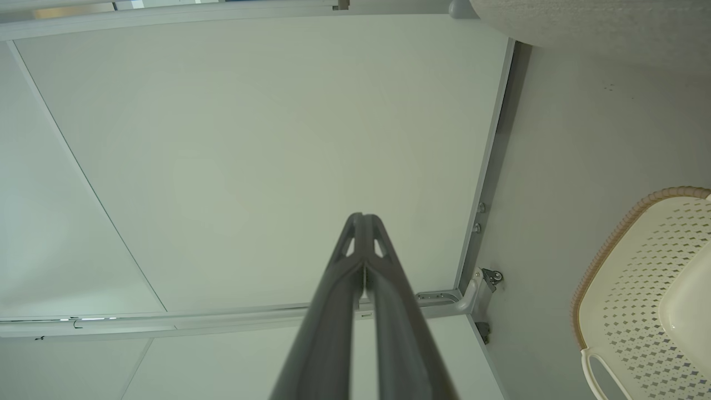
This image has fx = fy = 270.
How far does the basket at 649,289 lie from the point of view of this shot?
Answer: 40.8 centimeters
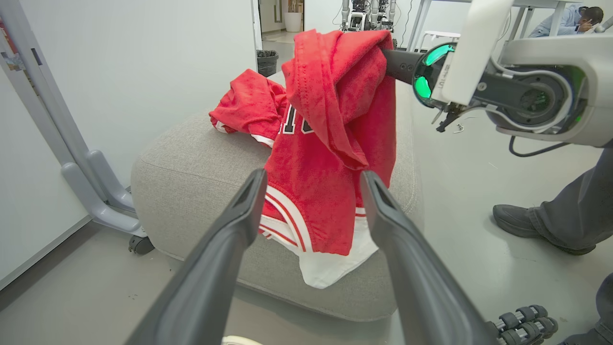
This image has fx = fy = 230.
How far does the bin at 267,60 lie from the point of view of this shot?
Answer: 138.8 centimeters
